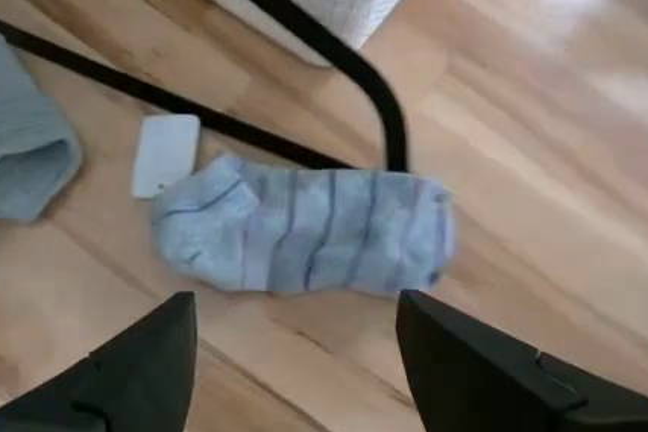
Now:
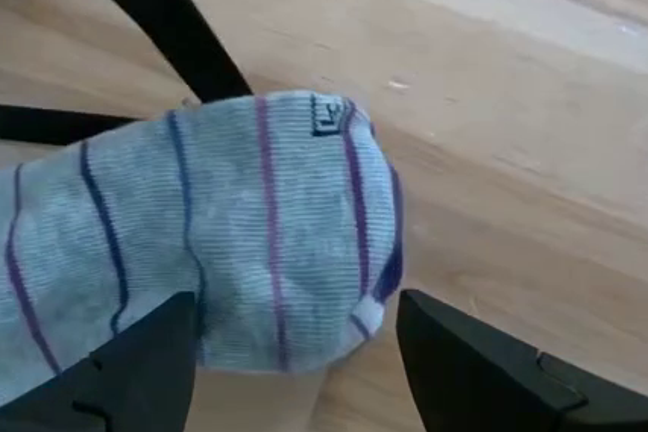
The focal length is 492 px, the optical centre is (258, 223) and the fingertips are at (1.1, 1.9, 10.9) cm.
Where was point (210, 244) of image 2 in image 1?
[378, 230]
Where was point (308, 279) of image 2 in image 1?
[414, 255]
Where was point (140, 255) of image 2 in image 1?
[341, 226]
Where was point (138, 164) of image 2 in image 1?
[354, 187]
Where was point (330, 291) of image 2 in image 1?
[421, 263]
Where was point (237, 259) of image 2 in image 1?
[389, 239]
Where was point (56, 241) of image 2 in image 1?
[310, 209]
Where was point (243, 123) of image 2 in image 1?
[407, 185]
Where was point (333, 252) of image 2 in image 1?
[426, 248]
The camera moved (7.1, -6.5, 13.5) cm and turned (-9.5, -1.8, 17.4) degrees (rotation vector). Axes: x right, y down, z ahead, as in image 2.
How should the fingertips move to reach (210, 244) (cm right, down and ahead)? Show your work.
Match in image 1: (378, 230)
Lens distortion: small
With the camera's turn undone = (378, 230) rotated by (9.5, 1.8, -17.4) degrees = (381, 109)
Shift in x = 381 - 210 = 171 px
Pixels from centre = 381 - 258 = 123 px
Depth = (focal length · move right - pixels from centre · move ahead) / shift = (492 · 7.1 - 123 · 13.5) / 171 = (3493.2 - 1660.5) / 171 = 1832.7 / 171 = 10.7 cm
Right of the camera = (x - centre x) · depth / focal length = (210 - 258) · 10.7 / 492 = -1.0 cm
Down from the camera = (y - centre y) · depth / focal length = (244 - 223) · 10.7 / 492 = 0.5 cm
Offset = (right, down, depth) - fingertips = (-1.0, 0.5, 10.7) - (1.1, 1.9, 10.9) = (-2.1, -1.4, -0.2) cm
Between the fingers? maybe
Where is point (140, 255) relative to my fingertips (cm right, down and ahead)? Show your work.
Match in image 1: (341, 226)
Lens distortion: small
With the camera's turn undone = (341, 226) rotated by (9.5, 1.8, -17.4) degrees = (343, 117)
Shift in x = 343 - 140 = 203 px
Pixels from centre = 343 - 258 = 85 px
Depth = (focal length · move right - pixels from centre · move ahead) / shift = (492 · 7.1 - 85 · 13.5) / 203 = (3493.2 - 1147.5) / 203 = 2345.7 / 203 = 11.6 cm
Right of the camera = (x - centre x) · depth / focal length = (140 - 258) · 11.6 / 492 = -2.8 cm
Down from the camera = (y - centre y) · depth / focal length = (255 - 223) · 11.6 / 492 = 0.8 cm
Offset = (right, down, depth) - fingertips = (-2.8, 0.8, 11.6) - (1.1, 1.9, 10.9) = (-3.9, -1.1, 0.7) cm
Between the fingers? maybe
